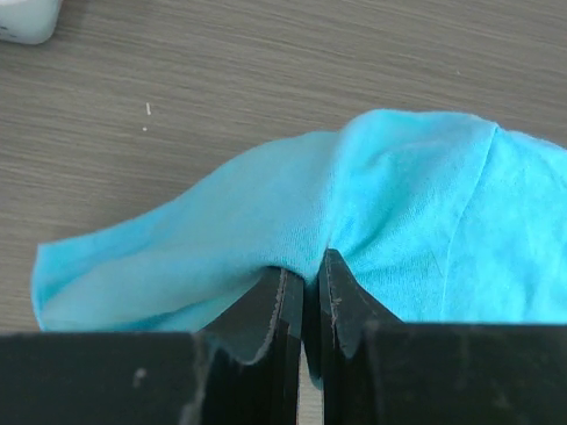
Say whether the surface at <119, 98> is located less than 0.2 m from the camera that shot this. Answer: No.
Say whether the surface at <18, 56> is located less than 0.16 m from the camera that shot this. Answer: No.
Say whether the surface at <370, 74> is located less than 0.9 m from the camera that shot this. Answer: Yes.
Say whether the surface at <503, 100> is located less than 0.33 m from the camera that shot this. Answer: No.
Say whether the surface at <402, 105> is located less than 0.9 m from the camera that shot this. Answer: Yes.
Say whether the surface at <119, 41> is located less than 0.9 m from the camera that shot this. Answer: Yes.
